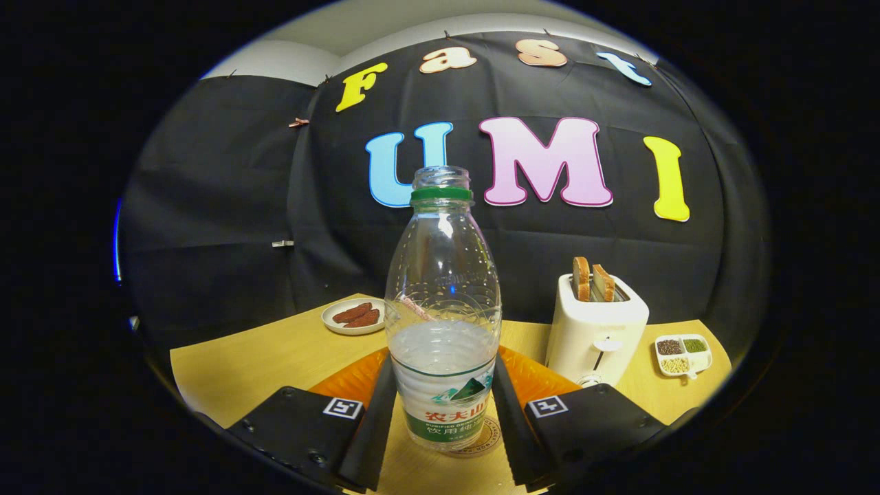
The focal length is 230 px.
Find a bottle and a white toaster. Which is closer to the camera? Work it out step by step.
Bottle: at (441, 289), depth ≈ 9.8 cm
White toaster: at (597, 328), depth ≈ 19.0 cm
Depths: 9.8 < 19.0
Closer to the camera: bottle
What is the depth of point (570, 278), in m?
0.35
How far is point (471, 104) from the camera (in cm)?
52.7
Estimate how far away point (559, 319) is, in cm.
24.6
